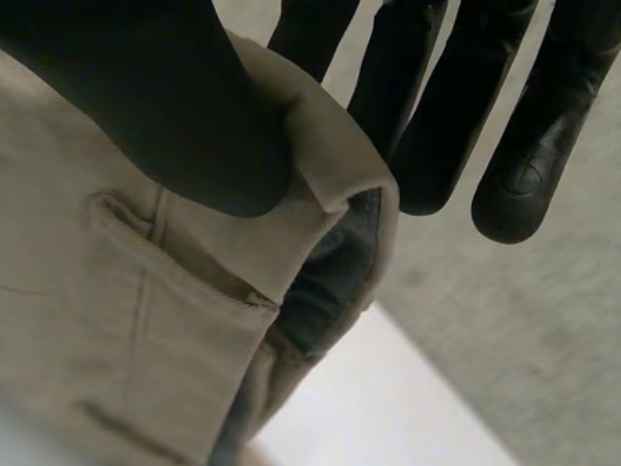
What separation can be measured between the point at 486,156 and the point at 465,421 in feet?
1.168

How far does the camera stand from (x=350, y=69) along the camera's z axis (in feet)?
2.604

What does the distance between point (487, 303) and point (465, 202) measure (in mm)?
142

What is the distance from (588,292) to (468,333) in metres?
0.168

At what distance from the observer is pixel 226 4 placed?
0.880 meters

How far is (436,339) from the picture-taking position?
2.538ft

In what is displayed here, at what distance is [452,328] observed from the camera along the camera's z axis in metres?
0.761

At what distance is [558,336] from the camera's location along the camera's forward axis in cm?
69.8

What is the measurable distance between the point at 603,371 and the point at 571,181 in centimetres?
24.6

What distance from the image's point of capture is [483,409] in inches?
29.62

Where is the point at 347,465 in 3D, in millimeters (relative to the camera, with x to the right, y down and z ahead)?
(34, 212, 497)

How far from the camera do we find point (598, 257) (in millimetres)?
667

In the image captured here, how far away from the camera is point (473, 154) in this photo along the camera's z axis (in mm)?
724

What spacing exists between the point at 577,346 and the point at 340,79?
0.493 meters

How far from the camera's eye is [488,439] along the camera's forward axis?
73.3 centimetres

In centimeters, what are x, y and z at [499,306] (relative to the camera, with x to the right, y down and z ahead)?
(25.8, 10.0, 72.9)

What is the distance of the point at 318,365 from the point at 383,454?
11.2 centimetres

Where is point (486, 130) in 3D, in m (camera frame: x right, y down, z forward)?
(0.234, -0.136, 0.713)
